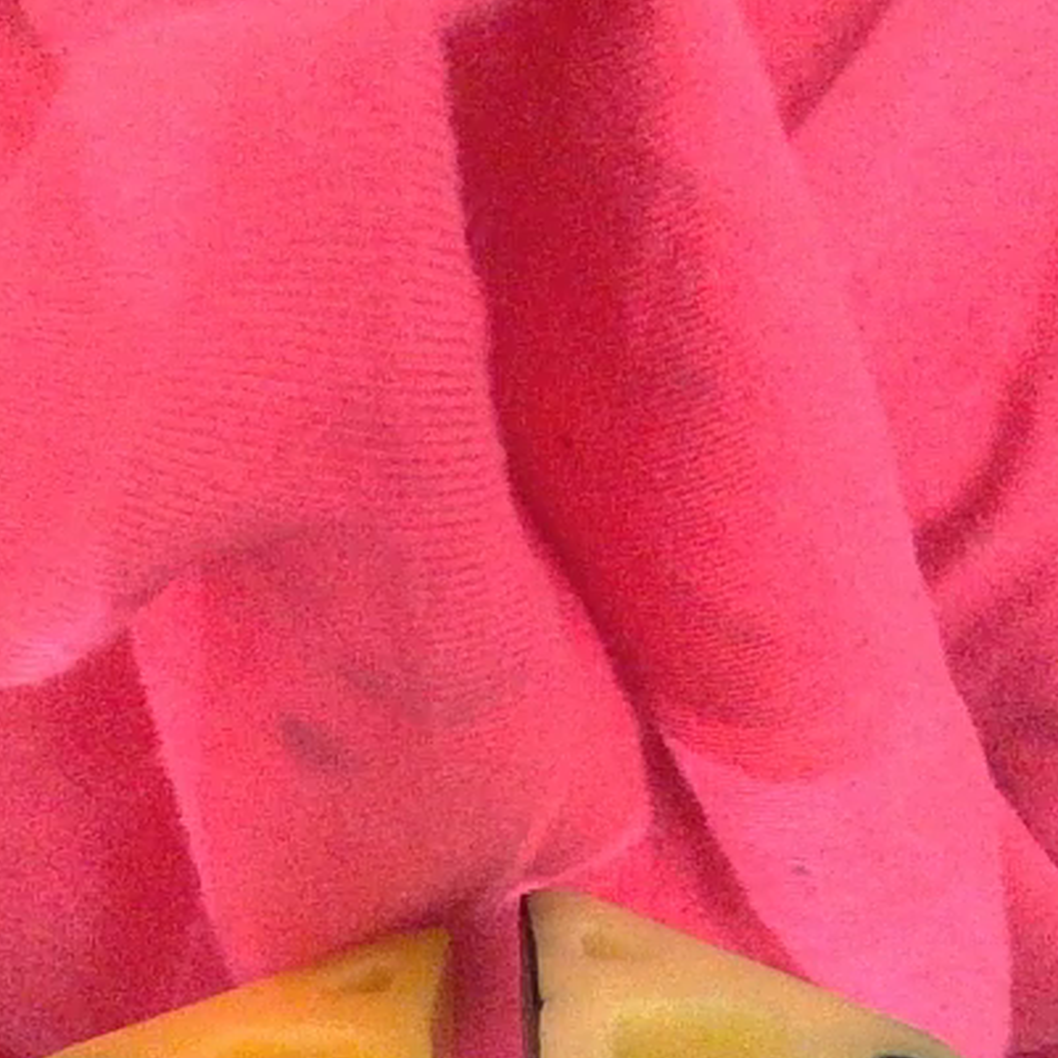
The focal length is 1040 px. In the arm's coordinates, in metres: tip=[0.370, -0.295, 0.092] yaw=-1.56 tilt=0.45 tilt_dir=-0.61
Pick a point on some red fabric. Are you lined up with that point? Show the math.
Red fabric: pixel (317, 444)
Where the gripper would land: (485, 951)
Offset right in the image: about -0.015 m
Offset up in the image: about 0.046 m
Image right, in the arm's axes = (cos(yaw), sin(yaw)) = (cos(-1.56), sin(-1.56)) = (0.011, -1.000)
Image up, in the arm's axes = (-sin(yaw), cos(yaw)) = (1.000, 0.011)
Move = offset right * image right + offset up * image up = -0.015 * (0.011, -1.000) + 0.046 * (1.000, 0.011) = (0.046, 0.016) m
New position = tip + move = (0.370, -0.295) + (0.046, 0.016) = (0.416, -0.279) m
Distance to move = sqrt(0.046^2 + 0.016^2) = 0.049 m
Lined up (within 0.02 m)? 0.049 >= 0.02, so no
